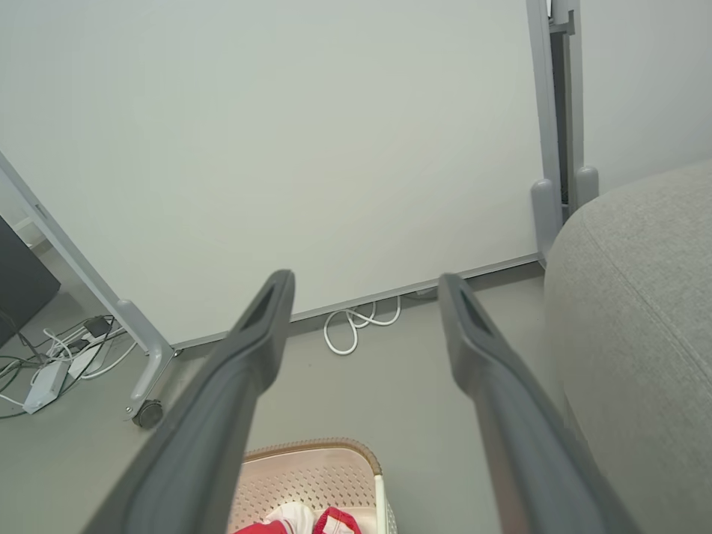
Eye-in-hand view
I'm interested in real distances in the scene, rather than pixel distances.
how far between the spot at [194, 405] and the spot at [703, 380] They're about 28.9 centimetres apart.
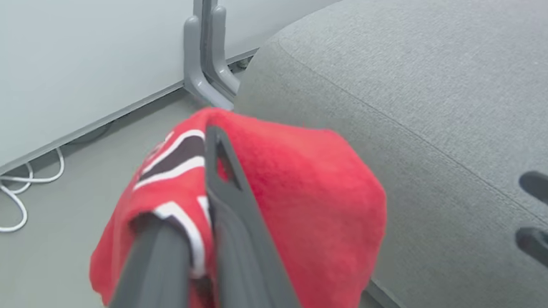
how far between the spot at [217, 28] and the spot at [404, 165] They're about 53.8 centimetres apart.
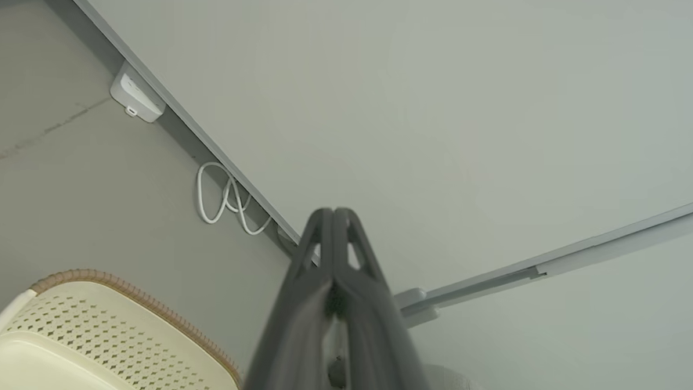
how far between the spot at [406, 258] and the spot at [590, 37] They're about 53.8 centimetres apart.
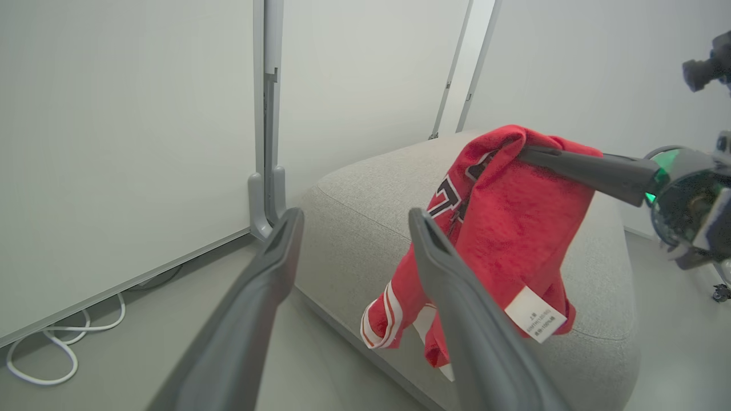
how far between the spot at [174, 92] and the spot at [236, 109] They're about 13.1 centimetres apart.
